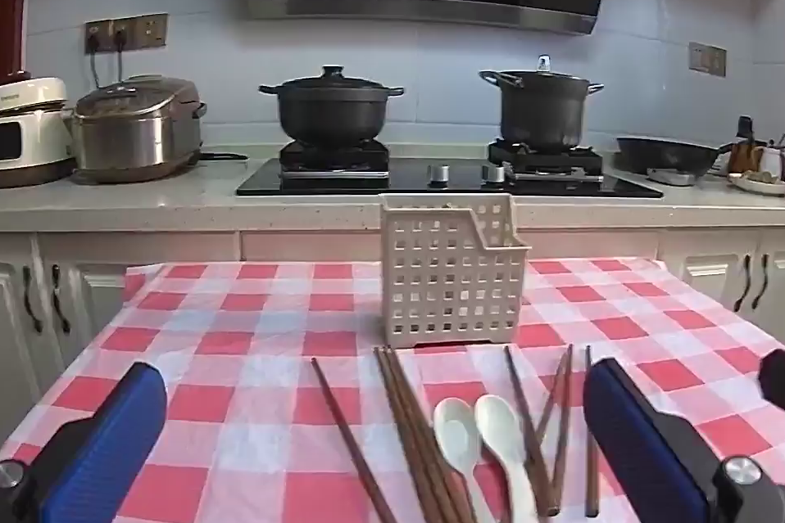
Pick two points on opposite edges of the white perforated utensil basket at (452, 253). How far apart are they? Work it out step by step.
Physical size ≈ 14.5 cm
Edge pixels: (382, 270), (524, 270)
Apparent size = 524 - 382 = 142 px
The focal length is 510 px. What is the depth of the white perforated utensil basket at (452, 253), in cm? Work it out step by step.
Depth = focal length · physical size / apparent size = 510 · 14.5 / 142 = 52.1 cm
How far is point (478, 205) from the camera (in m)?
0.560
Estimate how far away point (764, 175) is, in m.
1.023
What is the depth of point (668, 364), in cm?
45.5
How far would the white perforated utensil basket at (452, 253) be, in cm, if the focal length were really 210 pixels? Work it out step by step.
Depth = focal length · physical size / apparent size = 210 · 14.5 / 142 = 21.4 cm
